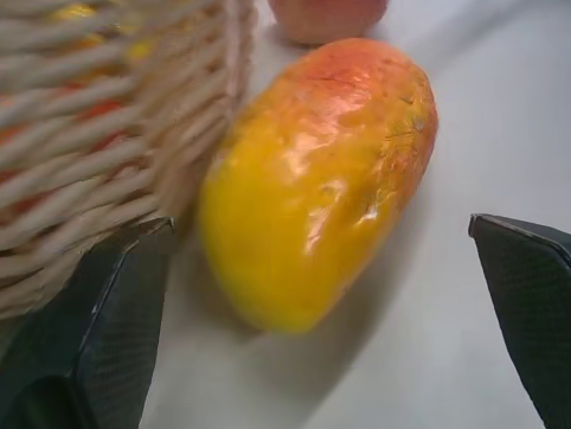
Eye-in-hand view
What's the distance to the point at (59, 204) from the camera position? 107 mm
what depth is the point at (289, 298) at 109 mm
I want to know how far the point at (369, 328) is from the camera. 138 mm
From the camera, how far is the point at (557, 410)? 75 mm
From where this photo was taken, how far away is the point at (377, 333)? 137 mm
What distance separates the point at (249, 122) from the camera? 122 mm
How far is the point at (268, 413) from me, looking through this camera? 122 mm
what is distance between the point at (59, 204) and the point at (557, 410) 106 mm
